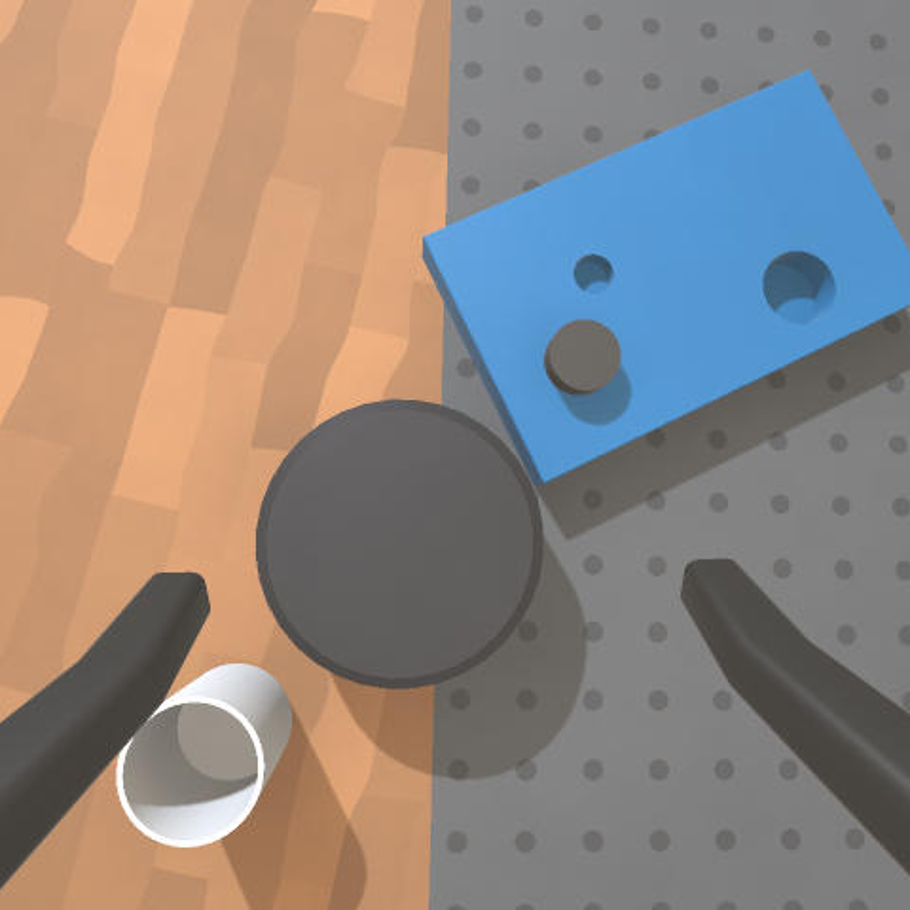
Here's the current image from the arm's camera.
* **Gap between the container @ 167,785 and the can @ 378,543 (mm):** 20
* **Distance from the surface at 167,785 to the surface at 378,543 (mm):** 95
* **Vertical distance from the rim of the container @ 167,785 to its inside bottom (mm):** 37
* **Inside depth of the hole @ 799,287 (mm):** 12
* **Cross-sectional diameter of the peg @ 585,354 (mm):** 23
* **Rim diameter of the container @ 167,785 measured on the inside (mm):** 35
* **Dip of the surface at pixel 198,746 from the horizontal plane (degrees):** 0
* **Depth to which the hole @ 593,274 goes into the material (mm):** 6
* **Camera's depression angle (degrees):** 83
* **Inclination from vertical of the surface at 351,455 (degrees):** 90
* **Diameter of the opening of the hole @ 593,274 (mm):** 14
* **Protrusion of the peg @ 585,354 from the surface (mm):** 9
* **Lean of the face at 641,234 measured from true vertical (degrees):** 90
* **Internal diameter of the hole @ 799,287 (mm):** 26
